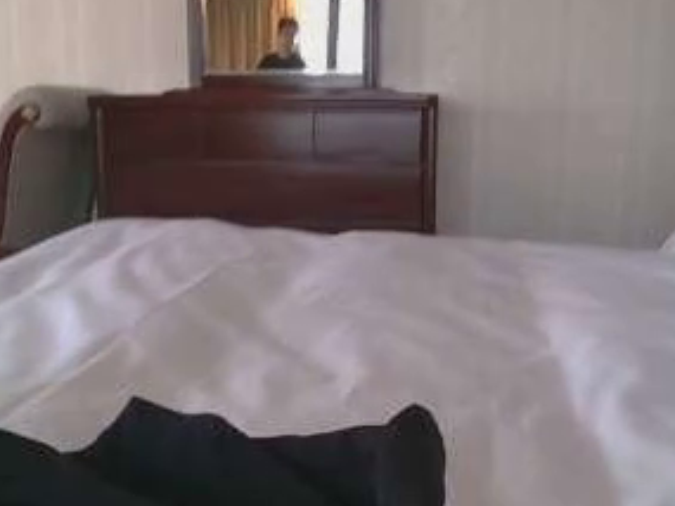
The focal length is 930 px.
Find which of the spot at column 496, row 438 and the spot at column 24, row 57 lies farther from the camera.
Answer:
the spot at column 24, row 57
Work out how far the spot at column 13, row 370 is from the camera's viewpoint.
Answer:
73.1 centimetres
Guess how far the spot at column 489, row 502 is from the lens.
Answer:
51.6 centimetres
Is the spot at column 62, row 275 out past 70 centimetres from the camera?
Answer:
yes
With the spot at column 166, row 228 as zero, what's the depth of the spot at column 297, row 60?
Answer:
197.0 centimetres
